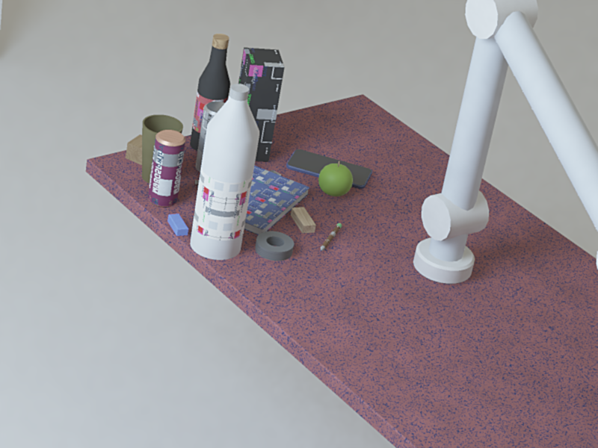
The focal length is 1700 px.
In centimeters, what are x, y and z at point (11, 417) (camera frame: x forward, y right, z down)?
(351.3, -59.3, 40.1)

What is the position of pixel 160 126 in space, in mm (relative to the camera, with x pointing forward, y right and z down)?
(3101, -253, -178)

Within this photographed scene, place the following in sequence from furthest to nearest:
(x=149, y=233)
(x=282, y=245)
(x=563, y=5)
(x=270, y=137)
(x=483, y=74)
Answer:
(x=563, y=5), (x=149, y=233), (x=270, y=137), (x=282, y=245), (x=483, y=74)

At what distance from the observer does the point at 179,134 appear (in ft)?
9.826

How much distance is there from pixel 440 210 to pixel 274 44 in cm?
237.0

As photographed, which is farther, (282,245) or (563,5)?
(563,5)

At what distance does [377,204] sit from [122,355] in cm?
86.0

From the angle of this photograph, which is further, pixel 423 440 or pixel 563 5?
pixel 563 5

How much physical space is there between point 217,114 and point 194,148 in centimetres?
42.0

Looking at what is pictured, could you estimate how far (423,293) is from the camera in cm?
293.3

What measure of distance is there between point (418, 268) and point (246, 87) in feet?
1.508

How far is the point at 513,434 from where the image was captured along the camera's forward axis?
103.71 inches

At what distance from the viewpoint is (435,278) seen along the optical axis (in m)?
2.962

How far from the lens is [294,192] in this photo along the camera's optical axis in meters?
3.124

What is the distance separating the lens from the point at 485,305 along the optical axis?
2.929 m

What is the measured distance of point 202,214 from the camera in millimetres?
2887

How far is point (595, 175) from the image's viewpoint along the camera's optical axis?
8.403 ft
